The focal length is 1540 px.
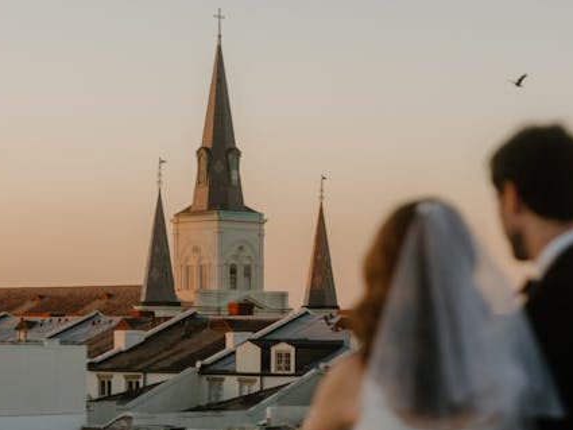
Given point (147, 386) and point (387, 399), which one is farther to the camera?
point (147, 386)

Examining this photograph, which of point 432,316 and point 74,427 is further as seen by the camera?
point 74,427

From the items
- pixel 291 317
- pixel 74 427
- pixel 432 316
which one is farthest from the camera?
pixel 291 317

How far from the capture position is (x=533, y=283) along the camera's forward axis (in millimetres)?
3263

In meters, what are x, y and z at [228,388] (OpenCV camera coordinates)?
(-2.51, 7.54, 66.85)

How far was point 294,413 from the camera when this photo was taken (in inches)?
2199

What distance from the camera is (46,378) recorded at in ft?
207

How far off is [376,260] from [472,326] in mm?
228

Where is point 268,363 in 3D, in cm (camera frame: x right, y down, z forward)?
(-75, 635, 6607)

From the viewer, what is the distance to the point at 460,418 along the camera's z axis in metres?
2.99

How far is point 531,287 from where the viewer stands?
3251 millimetres

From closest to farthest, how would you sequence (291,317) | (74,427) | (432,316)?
(432,316) < (74,427) < (291,317)

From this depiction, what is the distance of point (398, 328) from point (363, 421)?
8.2 inches

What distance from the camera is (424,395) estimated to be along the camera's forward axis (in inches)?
117

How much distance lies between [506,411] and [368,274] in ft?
1.24

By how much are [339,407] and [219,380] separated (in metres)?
64.7

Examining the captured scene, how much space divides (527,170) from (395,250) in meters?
0.39

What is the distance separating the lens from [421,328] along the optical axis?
9.69 ft

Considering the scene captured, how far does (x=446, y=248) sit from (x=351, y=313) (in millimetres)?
272

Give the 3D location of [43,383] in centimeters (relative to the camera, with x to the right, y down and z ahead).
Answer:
(-993, 690, 6312)

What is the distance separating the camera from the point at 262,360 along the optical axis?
66.1 meters

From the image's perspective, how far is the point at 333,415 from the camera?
3.16m
